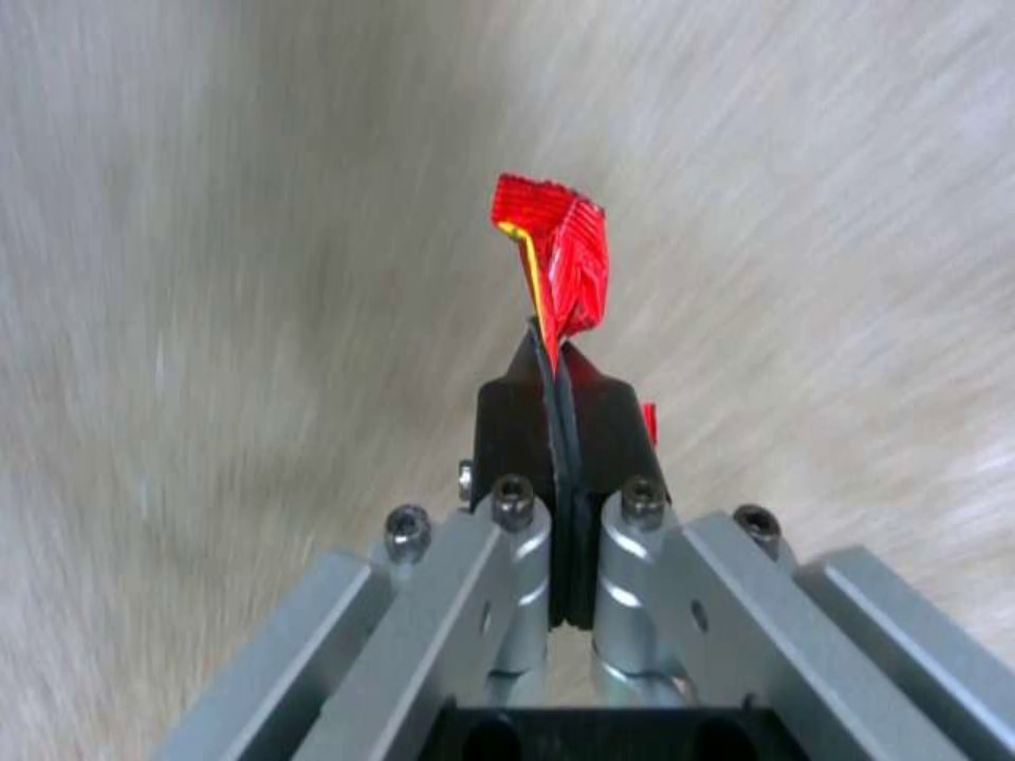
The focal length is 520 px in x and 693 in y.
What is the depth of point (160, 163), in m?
0.249
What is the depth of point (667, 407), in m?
0.235
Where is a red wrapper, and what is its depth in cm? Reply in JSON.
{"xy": [557, 263], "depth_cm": 12.6}
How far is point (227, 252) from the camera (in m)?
0.241
